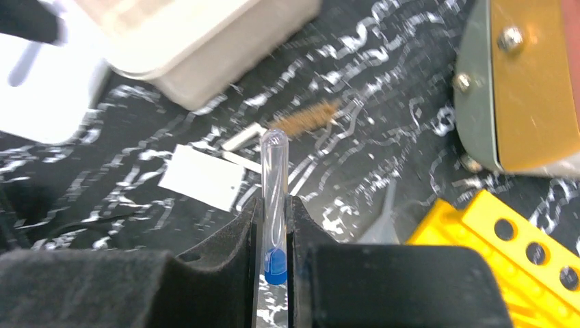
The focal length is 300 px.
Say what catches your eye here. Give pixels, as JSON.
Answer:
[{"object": "clear test tube", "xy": [273, 157]}]

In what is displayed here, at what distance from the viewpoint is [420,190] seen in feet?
1.206

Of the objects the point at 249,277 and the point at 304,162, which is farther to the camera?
the point at 304,162

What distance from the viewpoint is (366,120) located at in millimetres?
393

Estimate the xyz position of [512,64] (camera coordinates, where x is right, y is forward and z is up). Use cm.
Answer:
(20.3, 26.8, 9.4)

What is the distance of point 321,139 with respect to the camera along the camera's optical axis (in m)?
0.388

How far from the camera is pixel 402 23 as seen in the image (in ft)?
1.402

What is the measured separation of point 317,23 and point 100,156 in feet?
1.167

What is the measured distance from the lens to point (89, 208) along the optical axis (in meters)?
0.379

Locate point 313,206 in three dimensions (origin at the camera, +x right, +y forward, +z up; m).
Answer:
(0.029, 0.368, -0.048)

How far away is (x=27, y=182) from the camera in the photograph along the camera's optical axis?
15.39 inches

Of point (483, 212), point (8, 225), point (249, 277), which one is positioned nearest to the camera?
point (249, 277)

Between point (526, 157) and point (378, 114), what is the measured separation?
0.181 m

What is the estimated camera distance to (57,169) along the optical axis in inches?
15.50

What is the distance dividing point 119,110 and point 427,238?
0.434 m

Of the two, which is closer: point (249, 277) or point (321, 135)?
point (249, 277)

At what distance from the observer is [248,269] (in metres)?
0.086

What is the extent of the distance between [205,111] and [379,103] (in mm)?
237
